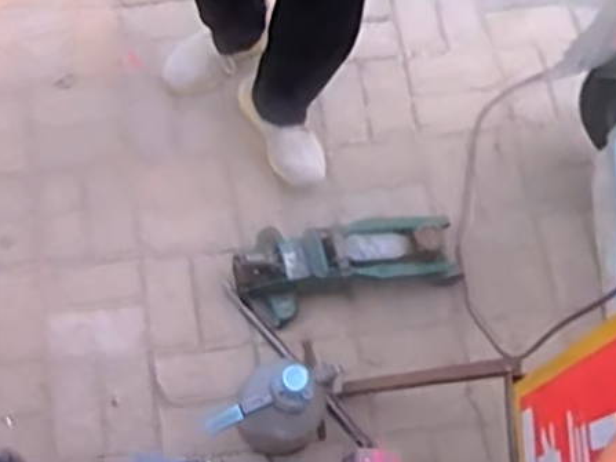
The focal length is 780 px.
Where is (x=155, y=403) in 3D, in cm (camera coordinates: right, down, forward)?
(-28.0, 31.6, 138.4)

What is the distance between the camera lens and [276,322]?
1416 millimetres

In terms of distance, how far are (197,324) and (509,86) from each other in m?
0.830

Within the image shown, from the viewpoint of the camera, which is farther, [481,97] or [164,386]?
[481,97]

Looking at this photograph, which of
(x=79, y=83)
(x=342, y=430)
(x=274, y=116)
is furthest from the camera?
(x=79, y=83)

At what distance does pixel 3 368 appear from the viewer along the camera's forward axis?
136.9 centimetres

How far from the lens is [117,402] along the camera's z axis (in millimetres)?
1374

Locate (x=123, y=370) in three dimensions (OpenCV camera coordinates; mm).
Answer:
(-339, 256, 1387)

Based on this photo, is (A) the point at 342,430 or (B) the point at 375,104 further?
(B) the point at 375,104

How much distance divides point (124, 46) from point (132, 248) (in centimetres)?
47.9

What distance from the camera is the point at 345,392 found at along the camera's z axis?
4.511 ft

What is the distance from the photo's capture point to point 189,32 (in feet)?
5.522

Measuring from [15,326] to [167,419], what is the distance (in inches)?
13.29

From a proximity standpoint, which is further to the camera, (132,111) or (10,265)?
(132,111)

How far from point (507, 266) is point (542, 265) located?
0.083 m

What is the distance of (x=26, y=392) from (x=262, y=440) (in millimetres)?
442

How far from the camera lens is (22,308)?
1.419 metres

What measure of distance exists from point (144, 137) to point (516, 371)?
984mm

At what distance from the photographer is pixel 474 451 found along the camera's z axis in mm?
1372

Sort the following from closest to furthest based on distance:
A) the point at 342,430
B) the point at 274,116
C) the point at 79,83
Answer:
the point at 342,430 → the point at 274,116 → the point at 79,83

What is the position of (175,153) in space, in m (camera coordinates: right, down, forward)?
(-0.300, -0.174, 1.754)

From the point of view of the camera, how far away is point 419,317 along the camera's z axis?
4.911 feet

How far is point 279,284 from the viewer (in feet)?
4.576
